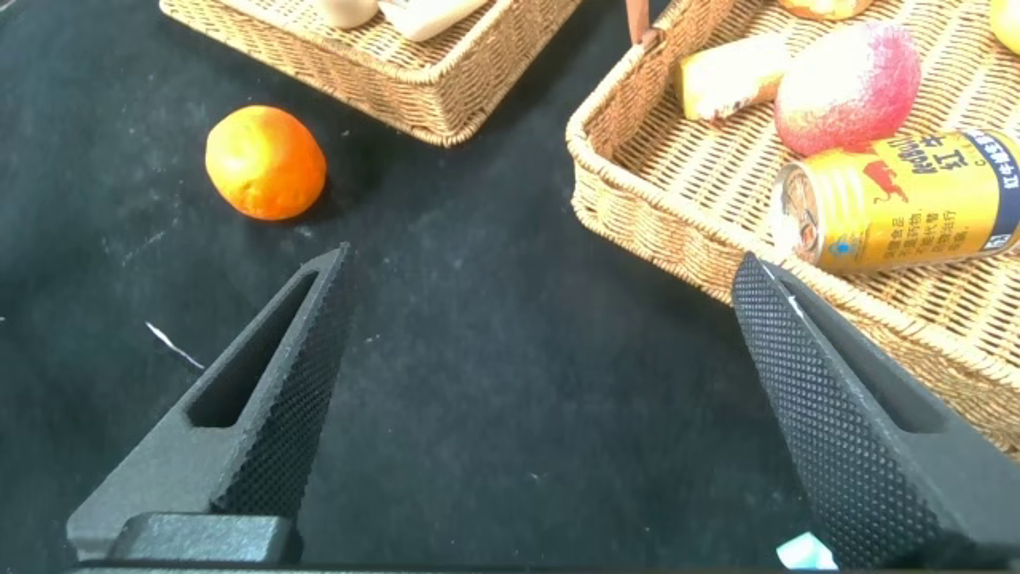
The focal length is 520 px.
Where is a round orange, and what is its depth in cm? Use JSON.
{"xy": [266, 160], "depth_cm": 32.5}
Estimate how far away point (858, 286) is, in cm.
28.2
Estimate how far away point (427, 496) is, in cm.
28.2
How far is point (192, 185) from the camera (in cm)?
41.0
